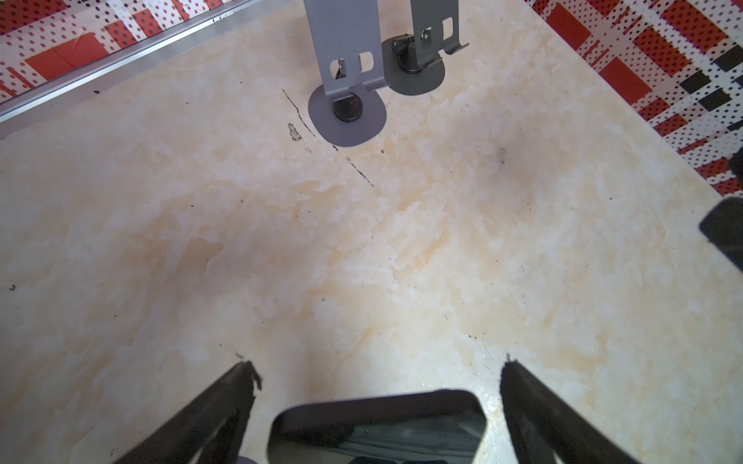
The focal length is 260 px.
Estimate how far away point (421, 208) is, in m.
0.274
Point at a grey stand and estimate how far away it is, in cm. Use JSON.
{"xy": [346, 108], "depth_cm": 28.8}
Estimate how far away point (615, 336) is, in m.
0.262
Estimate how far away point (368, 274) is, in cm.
25.1
